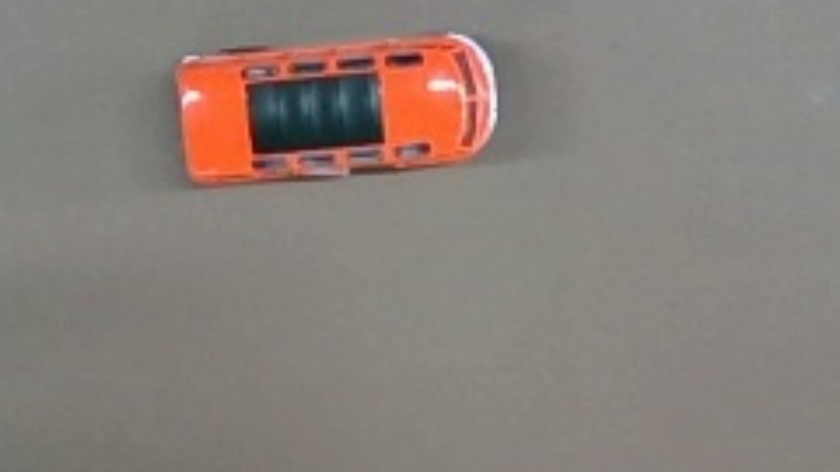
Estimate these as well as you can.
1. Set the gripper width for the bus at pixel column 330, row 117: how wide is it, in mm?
50 mm, roughly.
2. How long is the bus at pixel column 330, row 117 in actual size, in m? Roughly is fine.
0.12 m.
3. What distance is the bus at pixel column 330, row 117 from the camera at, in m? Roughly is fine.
Approximately 0.51 m.
